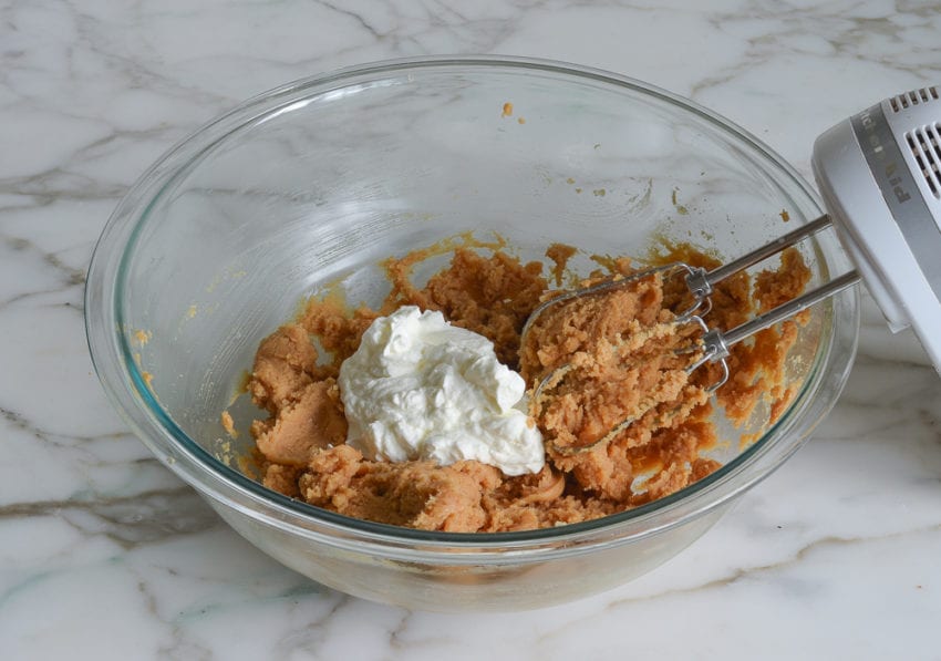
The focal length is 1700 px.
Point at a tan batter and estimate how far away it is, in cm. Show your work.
Location: (558, 406)
Edges: (252, 433), (784, 353)
Span in pixels = sqrt((784 - 252)^2 + (433 - 353)^2) = 538 px
Actual span ≈ 19.0 cm
Distance from the camera = focal length * actual span / span in pixels = 1700 * 19.0 / 538 = 60.0 cm
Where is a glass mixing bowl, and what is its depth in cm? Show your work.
Location: (395, 202)
Edges: (85, 307), (844, 257)
Span in pixels = sqrt((844 - 85)^2 + (307 - 257)^2) = 761 px
Actual span ≈ 29.0 cm
Distance from the camera = focal length * actual span / span in pixels = 1700 * 29.0 / 761 = 64.8 cm
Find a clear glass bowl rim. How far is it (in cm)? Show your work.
Location: (368, 532)
Edges: (85, 310), (827, 410)
Span in pixels = sqrt((827 - 85)^2 + (410 - 310)^2) = 749 px
Actual span ≈ 23.7 cm
Distance from the camera = focal length * actual span / span in pixels = 1700 * 23.7 / 749 = 53.8 cm
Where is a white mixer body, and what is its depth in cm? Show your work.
Location: (890, 205)
Edges: (875, 105), (939, 371)
Span in pixels = sqrt((939 - 875)^2 + (371 - 105)^2) = 274 px
Actual span ≈ 8.5 cm
Distance from the camera = focal length * actual span / span in pixels = 1700 * 8.5 / 274 = 52.7 cm
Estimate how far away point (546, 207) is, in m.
0.687
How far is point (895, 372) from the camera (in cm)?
67.1
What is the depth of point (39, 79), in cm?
79.7
